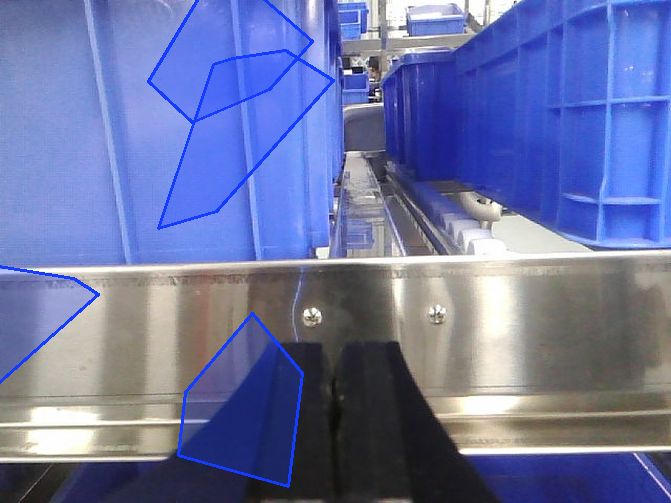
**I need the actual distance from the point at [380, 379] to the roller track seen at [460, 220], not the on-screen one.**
0.361 meters

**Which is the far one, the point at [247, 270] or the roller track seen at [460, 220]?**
the roller track seen at [460, 220]

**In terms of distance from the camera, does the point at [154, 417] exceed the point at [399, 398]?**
yes

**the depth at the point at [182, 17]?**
0.239 meters

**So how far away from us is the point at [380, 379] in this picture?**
0.095 meters

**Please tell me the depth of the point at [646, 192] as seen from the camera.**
0.281 meters

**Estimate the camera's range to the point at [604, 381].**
0.252 meters

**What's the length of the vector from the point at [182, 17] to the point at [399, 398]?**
0.210 meters

